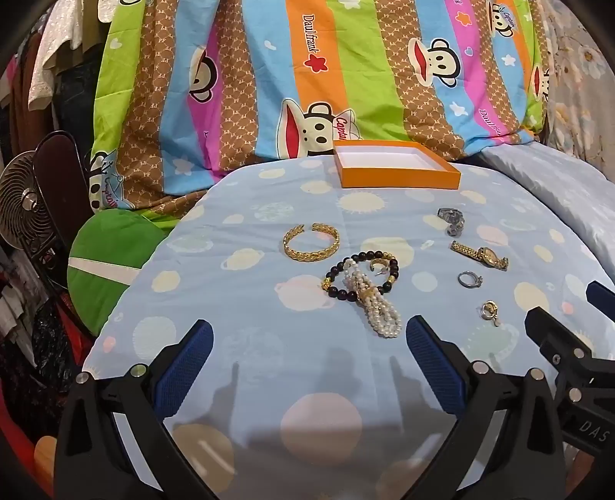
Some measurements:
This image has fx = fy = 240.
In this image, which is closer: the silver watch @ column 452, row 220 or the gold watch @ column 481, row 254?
The gold watch, it seems.

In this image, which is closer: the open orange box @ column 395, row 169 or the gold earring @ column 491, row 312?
The gold earring, it seems.

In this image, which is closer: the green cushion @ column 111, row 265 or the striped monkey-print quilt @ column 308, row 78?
The green cushion, it seems.

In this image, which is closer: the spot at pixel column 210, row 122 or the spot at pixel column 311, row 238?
The spot at pixel column 311, row 238, it seems.

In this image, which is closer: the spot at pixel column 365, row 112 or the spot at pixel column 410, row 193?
The spot at pixel column 410, row 193, it seems.

